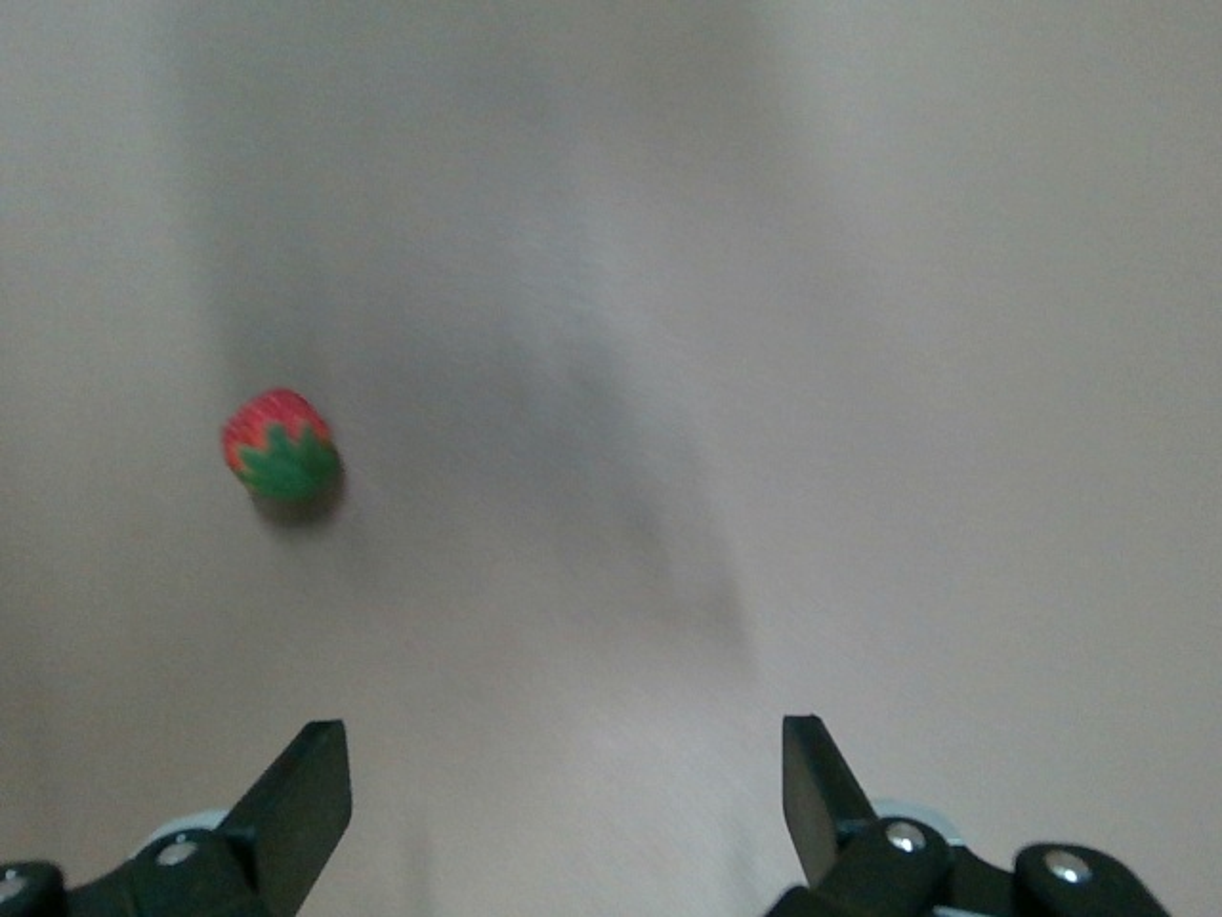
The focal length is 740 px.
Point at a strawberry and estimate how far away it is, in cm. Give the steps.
Position in the image: (277, 444)
Endpoints: (243, 405), (318, 492)
Size in the image = √((318 − 243)² + (492 − 405)²) = 115 px
True size ≈ 3.4 cm
Depth = focal length × true size ÷ size in the image = 740 × 3.4 ÷ 115 = 21.9 cm
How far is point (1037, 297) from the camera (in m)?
0.255
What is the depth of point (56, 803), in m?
0.216
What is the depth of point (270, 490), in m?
0.221
